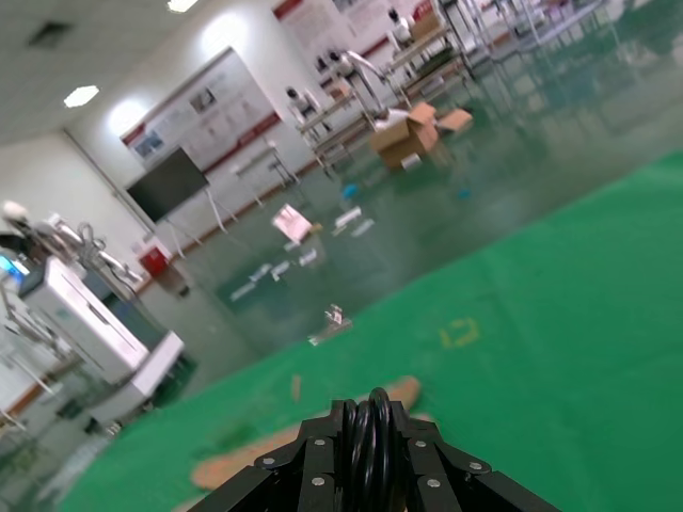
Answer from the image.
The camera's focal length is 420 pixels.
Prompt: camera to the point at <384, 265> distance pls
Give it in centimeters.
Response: 271.0cm

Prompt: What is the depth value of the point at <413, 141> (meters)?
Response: 4.045m

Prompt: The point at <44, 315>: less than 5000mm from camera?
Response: yep

